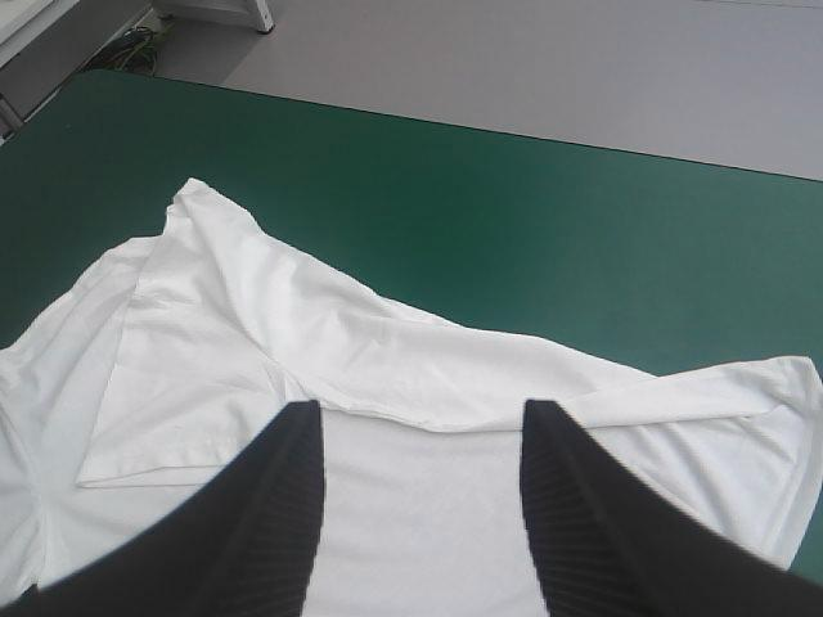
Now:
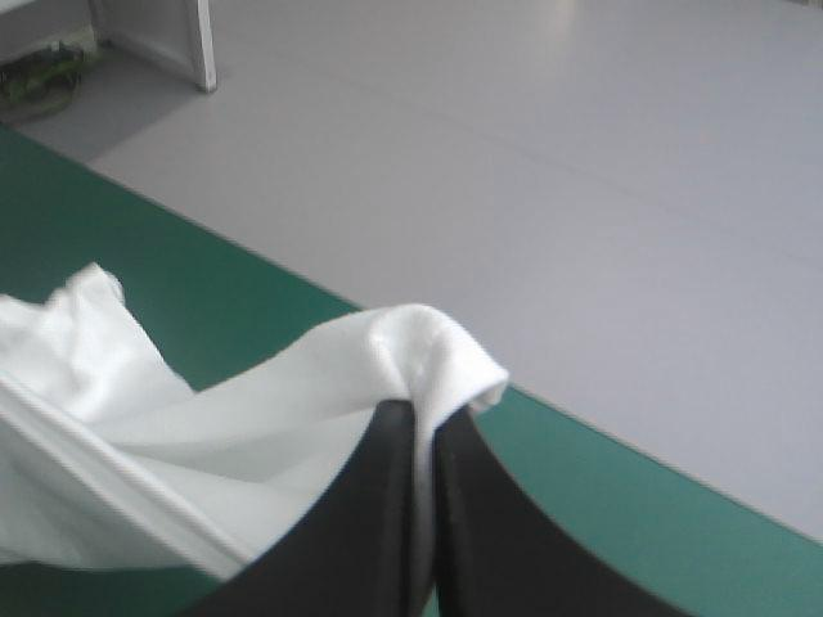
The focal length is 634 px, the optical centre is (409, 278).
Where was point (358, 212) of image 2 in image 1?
[436, 102]
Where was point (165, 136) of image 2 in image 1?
[243, 84]
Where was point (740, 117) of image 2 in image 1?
out of view
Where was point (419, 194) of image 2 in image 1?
[492, 68]
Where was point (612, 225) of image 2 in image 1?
[704, 40]
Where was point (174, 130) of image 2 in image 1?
[249, 76]
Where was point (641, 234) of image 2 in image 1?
[737, 41]
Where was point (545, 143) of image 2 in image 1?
out of view
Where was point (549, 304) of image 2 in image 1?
[650, 136]
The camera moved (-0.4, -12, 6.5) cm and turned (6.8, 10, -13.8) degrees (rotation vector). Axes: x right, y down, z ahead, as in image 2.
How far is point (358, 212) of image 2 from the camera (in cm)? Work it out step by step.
In image 1: (436, 102)
Lens distortion: small
Corrected for the turn = (436, 102) rotated by (-6.8, -10, 13.8) degrees = (358, 178)
Disparity in y = 178 - 212 = -34 px
Pixels from centre = 178 - 278 = -100 px
Depth = (focal length × move down - pixels from centre × move ahead) / disparity = (634 × (-12) - (-100) × 6.5) / (-34) = (-7608 - (-650)) / (-34) = -6958 / (-34) = 204.6 cm
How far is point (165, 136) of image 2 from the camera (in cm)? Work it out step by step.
In image 1: (243, 84)
Lens distortion: small
Corrected for the turn = (243, 84) rotated by (-6.8, -10, 13.8) degrees = (171, 107)
Disparity in y = 107 - 136 = -29 px
Pixels from centre = 107 - 278 = -171 px
Depth = (focal length × move down - pixels from centre × move ahead) / disparity = (634 × (-12) - (-171) × 6.5) / (-29) = (-7608 - (-1111.5)) / (-29) = -6496.5 / (-29) = 224.0 cm
